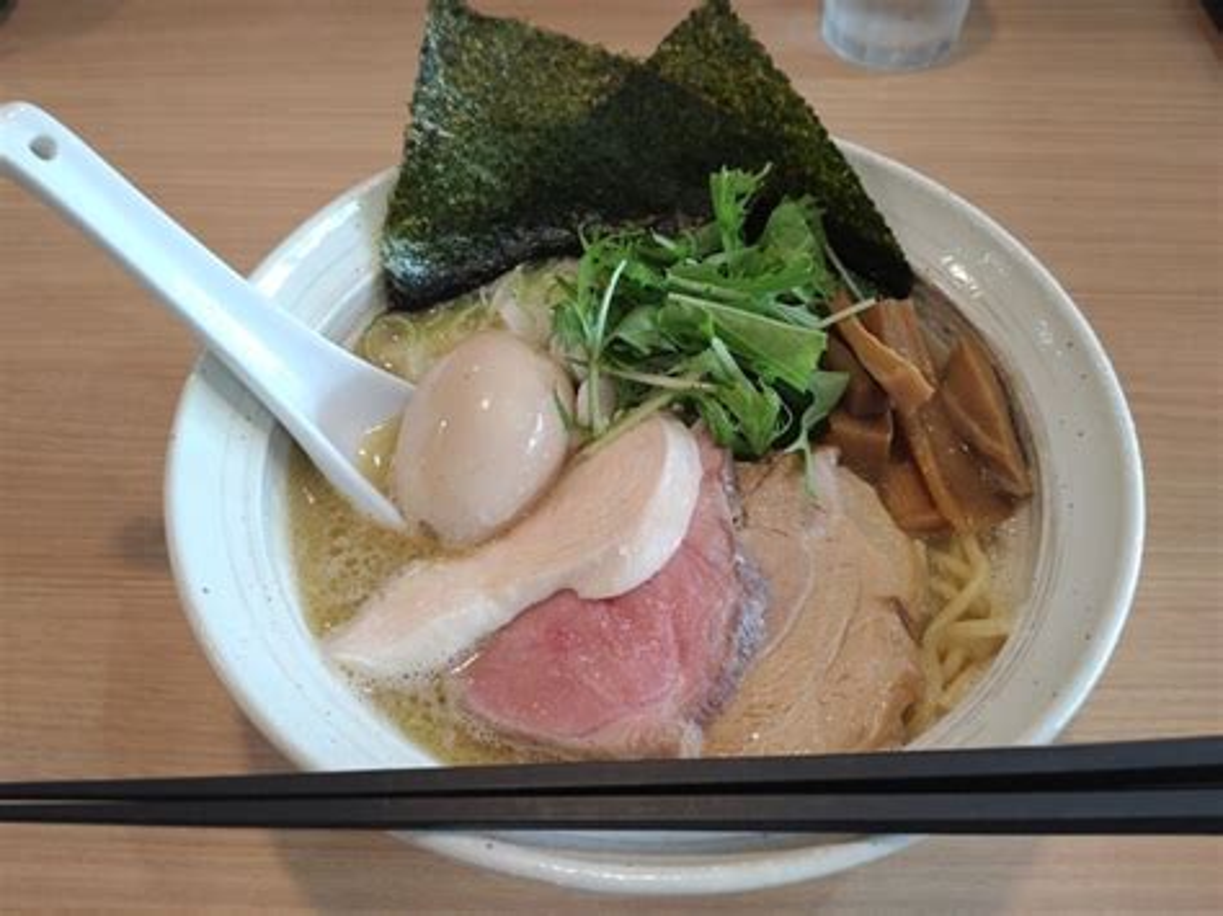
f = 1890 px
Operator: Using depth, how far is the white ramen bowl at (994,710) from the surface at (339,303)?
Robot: 18.7 centimetres
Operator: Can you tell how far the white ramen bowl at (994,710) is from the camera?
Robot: 38.5 centimetres
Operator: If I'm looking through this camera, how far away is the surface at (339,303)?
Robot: 46.2 centimetres
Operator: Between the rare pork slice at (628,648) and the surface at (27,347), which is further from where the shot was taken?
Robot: The surface at (27,347)
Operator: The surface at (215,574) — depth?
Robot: 40.0 centimetres
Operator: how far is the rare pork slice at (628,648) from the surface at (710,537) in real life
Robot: 3.5 centimetres
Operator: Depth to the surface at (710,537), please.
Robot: 42.8 centimetres
